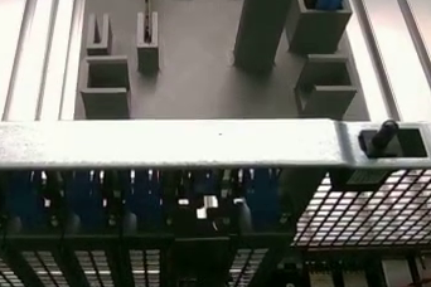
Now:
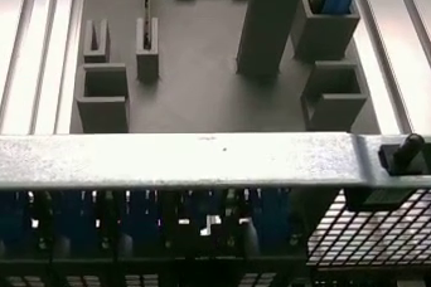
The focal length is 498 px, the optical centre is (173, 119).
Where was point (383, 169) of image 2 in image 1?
[362, 152]
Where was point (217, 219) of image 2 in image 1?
[213, 200]
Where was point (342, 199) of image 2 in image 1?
[328, 181]
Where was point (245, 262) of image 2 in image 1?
[239, 238]
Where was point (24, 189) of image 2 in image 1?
[39, 169]
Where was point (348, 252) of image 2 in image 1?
[336, 232]
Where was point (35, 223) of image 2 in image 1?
[48, 202]
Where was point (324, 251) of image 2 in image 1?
[313, 231]
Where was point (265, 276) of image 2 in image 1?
[257, 251]
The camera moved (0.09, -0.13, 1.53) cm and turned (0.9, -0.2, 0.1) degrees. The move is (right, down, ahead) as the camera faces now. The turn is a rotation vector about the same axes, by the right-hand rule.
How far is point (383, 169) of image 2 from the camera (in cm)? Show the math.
Match in image 1: (362, 152)
Lens distortion: small
With the camera's turn undone = (362, 152) rotated by (-0.9, 0.2, -0.1) degrees = (364, 160)
Parallax in x = 364 - 383 = -19 px
Pixels from centre = 364 - 173 = 191 px
Depth = (focal length * move right - pixels from centre * move ahead) / parallax = (498 * 0.09 - 191 * 1.53) / (-19) = (44.82 - 292.23) / (-19) = -247.41 / (-19) = 13.0 cm
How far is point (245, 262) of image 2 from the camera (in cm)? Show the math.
Match in image 1: (239, 238)
Lens distortion: small
With the camera's turn undone = (239, 238) rotated by (-0.9, 0.2, -0.1) degrees = (241, 246)
Parallax in y = 246 - 262 = -16 px
Pixels from centre = 246 - 119 = 127 px
Depth = (focal length * move down - pixels from centre * move ahead) / parallax = (498 * (-0.13) - 127 * 1.53) / (-16) = (-64.74 - 194.31) / (-16) = -259.05 / (-16) = 16.2 cm
